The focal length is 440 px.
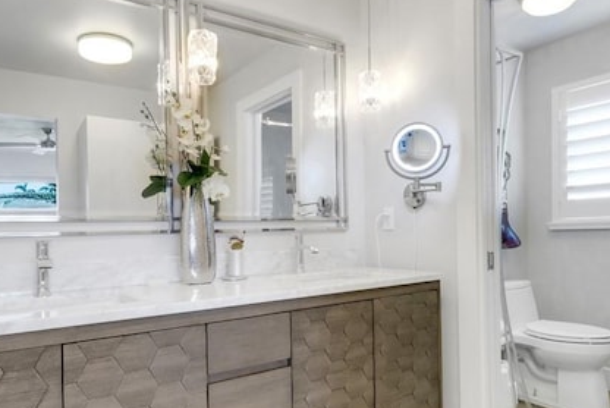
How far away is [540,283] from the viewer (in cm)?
330

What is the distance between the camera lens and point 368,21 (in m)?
2.54

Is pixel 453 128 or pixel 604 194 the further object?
pixel 604 194

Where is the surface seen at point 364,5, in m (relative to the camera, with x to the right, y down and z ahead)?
(0.32, -1.07, 2.57)

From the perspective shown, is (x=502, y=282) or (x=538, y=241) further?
(x=538, y=241)

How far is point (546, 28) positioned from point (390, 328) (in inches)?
98.9

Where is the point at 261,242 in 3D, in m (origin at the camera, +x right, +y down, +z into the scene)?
(-0.21, 0.19, 2.12)

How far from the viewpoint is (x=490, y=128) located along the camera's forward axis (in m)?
2.00

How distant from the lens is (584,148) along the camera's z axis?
314 cm

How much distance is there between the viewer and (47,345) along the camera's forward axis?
3.38ft

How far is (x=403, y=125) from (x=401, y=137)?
8 centimetres

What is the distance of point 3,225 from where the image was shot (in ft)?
4.96

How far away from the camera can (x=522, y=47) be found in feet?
11.3

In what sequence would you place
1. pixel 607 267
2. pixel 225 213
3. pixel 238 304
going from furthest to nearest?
pixel 607 267 > pixel 225 213 > pixel 238 304

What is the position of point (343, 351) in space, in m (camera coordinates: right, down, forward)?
(0.14, 0.55, 1.60)

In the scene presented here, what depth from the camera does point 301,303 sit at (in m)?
1.50

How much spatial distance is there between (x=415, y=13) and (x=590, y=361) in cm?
210

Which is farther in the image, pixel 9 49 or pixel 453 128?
pixel 453 128

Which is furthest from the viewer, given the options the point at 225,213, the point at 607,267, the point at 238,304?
the point at 607,267

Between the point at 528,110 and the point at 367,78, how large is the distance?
5.79ft

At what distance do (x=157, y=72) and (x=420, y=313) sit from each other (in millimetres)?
1500

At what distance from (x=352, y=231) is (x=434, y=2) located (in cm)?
115

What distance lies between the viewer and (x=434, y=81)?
7.11ft
